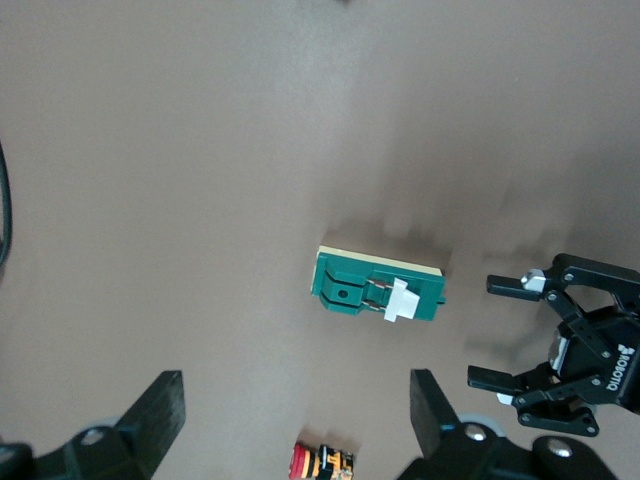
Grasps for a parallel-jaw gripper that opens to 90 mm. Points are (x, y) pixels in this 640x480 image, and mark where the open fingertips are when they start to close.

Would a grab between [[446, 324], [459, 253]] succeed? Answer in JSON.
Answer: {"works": false, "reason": "slips"}

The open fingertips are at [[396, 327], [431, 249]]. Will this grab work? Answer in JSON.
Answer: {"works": true}

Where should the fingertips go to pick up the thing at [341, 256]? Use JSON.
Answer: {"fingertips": [[367, 243], [368, 315]]}

